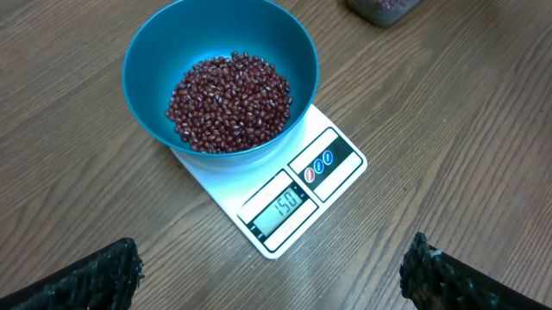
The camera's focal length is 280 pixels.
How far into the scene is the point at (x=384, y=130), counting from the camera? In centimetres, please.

around 34.1 centimetres

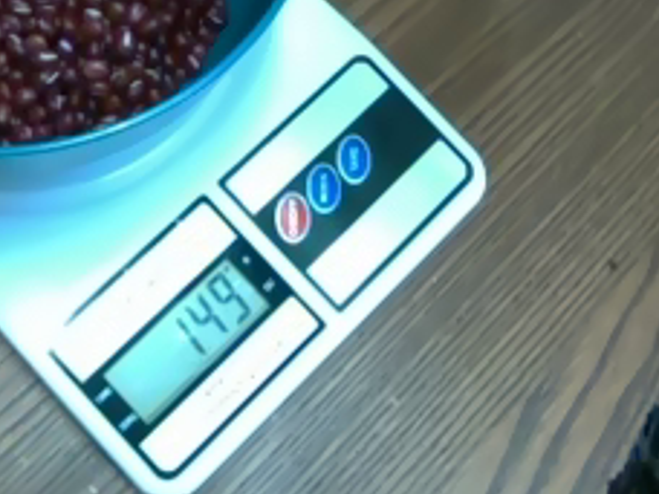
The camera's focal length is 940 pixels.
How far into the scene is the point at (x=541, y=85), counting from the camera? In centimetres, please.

around 35.1 centimetres

